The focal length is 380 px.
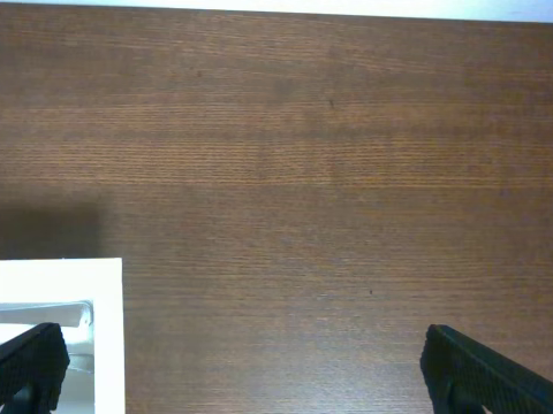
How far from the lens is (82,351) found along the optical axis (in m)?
0.267

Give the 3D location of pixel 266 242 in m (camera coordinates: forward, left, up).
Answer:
(0.299, 0.009, -0.028)

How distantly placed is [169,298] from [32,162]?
0.502 ft

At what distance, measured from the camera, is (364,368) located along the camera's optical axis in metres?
0.300

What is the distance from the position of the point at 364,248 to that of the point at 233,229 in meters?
0.107

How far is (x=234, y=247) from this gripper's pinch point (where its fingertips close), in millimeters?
201

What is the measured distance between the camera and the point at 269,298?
294 millimetres

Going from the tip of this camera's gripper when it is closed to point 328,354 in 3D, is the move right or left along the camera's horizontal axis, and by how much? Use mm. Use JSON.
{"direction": "right", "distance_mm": 50}

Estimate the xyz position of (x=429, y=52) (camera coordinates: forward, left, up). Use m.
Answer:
(0.337, -0.132, 0.135)

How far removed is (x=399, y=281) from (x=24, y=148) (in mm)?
318

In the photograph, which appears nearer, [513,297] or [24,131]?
[24,131]

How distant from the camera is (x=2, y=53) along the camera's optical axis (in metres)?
0.281

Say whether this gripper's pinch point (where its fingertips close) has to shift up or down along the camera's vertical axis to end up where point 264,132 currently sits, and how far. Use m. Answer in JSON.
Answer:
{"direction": "up", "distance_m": 0.096}

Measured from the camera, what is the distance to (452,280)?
12.56 inches

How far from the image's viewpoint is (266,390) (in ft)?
0.940

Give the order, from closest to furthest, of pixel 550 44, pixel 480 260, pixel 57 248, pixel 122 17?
1. pixel 57 248
2. pixel 122 17
3. pixel 480 260
4. pixel 550 44

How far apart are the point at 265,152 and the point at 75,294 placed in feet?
0.574

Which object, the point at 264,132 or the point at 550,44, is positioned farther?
the point at 550,44

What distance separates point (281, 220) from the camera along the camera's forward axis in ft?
0.993

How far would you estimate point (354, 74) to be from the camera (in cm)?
32.5

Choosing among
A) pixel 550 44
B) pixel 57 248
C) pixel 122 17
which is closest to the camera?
pixel 57 248

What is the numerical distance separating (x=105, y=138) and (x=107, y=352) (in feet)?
0.534

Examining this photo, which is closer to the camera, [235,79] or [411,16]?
[235,79]

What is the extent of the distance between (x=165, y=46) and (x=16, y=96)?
0.127 m

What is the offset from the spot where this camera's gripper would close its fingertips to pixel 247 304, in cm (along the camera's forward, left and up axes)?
(19.7, 1.4, -4.1)

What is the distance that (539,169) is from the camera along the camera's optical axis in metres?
0.341

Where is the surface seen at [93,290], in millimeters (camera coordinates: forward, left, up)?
(226, 116, -53)
